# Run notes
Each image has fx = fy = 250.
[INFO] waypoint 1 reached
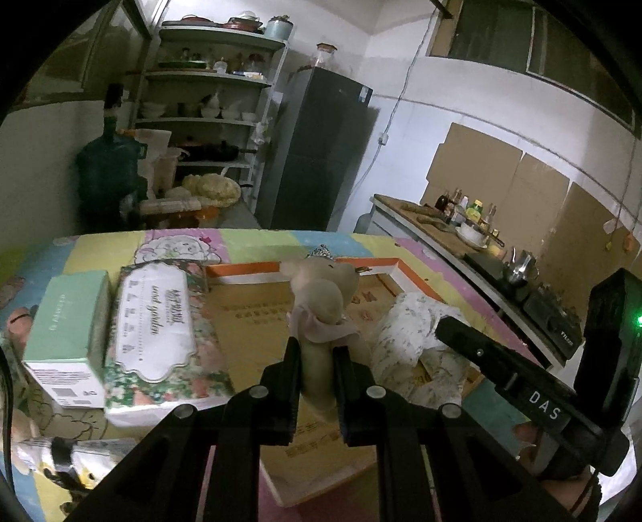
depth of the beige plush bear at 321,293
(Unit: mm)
117
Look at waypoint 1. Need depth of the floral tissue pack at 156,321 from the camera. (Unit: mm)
139
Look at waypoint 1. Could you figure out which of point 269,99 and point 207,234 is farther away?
point 269,99
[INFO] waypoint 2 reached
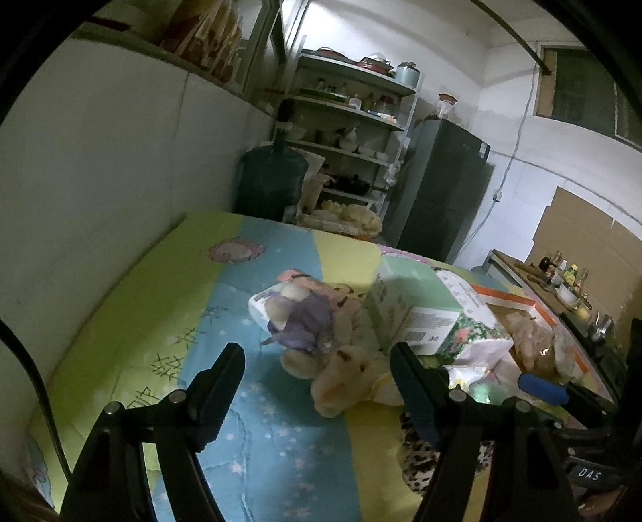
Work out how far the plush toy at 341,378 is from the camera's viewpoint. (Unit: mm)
158
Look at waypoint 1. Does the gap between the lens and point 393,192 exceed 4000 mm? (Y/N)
N.
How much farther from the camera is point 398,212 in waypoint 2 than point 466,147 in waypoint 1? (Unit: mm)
864
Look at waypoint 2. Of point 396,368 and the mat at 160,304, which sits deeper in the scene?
mat at 160,304
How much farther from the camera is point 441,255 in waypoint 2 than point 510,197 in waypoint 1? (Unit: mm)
1152
